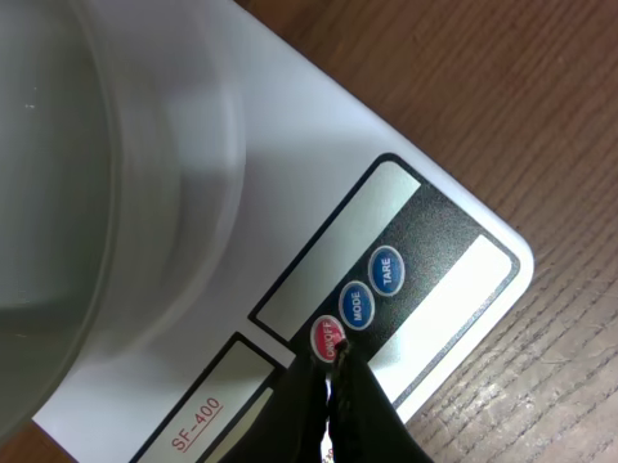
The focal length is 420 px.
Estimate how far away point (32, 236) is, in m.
0.118
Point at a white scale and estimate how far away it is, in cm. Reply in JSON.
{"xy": [367, 248], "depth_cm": 12.7}
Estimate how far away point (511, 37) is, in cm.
13.8
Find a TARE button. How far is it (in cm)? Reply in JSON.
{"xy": [386, 265], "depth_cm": 12.8}
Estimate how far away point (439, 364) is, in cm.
13.3
